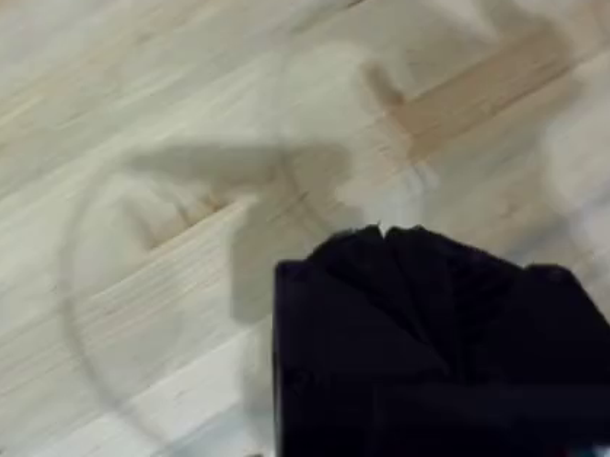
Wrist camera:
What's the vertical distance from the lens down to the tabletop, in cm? 42 cm
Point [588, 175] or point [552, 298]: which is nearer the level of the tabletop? point [588, 175]
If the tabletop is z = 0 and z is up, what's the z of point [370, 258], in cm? 29 cm
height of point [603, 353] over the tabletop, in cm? 32 cm
